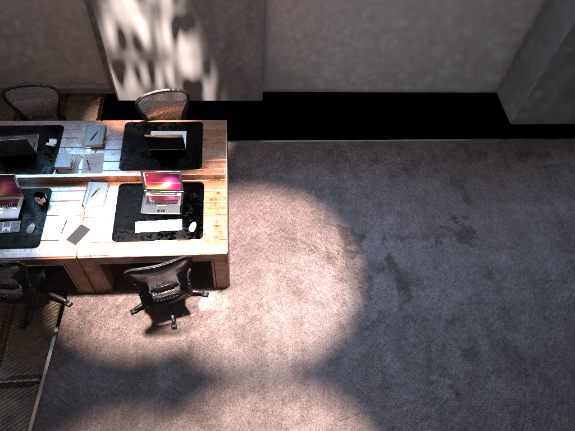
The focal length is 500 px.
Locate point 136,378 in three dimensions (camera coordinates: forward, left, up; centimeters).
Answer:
(468, 142, -153)

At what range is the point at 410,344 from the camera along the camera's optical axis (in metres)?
5.06

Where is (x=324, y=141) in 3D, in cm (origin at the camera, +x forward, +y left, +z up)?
(655, -49, 97)

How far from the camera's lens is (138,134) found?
5.42 meters

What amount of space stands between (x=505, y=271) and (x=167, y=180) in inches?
151

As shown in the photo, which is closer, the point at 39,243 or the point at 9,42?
the point at 39,243

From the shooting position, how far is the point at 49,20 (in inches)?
232

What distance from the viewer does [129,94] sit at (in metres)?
6.48

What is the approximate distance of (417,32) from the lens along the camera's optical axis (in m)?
6.39

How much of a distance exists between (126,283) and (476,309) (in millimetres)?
3733

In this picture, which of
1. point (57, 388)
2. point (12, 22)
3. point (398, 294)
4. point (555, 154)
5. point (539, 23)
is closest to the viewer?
point (57, 388)

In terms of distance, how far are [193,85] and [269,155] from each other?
1344mm

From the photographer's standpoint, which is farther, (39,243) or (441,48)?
(441,48)

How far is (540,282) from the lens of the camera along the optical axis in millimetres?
5585

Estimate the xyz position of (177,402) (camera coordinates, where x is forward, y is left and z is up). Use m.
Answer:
(4.60, 1.02, -1.72)

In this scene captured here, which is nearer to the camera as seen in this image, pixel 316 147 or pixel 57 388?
pixel 57 388

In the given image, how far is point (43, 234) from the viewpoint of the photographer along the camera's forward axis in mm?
4653

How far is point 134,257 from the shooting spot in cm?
463

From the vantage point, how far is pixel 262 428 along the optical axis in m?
4.52

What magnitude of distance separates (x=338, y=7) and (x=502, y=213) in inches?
126

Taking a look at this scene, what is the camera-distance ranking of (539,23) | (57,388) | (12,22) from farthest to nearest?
(539,23) > (12,22) > (57,388)

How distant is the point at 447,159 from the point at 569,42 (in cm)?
191

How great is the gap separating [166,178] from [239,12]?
2161 mm
